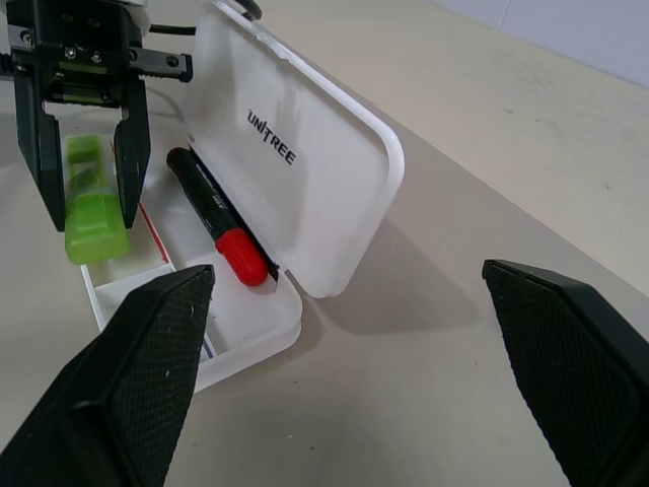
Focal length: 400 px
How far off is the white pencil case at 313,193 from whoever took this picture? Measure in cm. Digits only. 17.8
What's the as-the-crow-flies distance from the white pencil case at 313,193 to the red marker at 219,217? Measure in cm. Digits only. 6.2
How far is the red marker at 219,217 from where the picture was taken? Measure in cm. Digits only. 21.3
